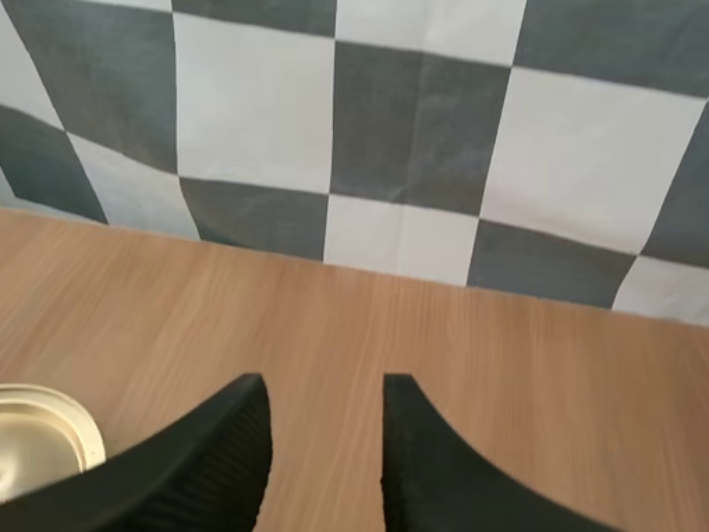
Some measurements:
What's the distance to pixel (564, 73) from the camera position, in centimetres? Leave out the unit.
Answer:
42.7
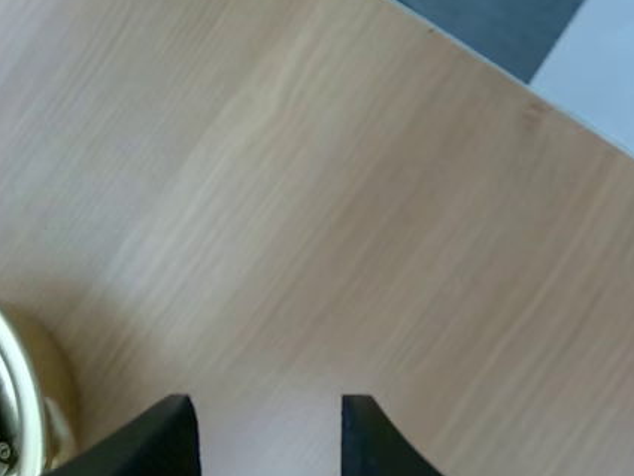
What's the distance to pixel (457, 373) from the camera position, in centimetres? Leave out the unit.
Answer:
28.3
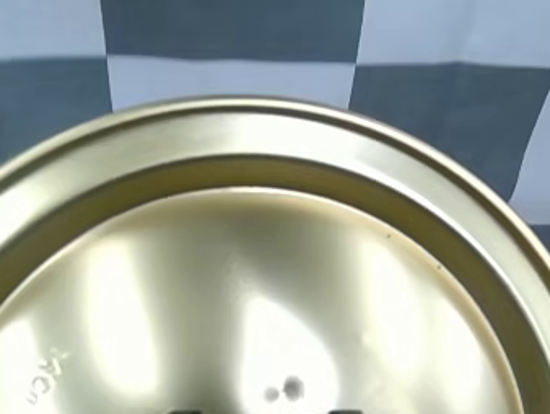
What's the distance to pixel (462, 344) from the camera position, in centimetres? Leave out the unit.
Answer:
15.5
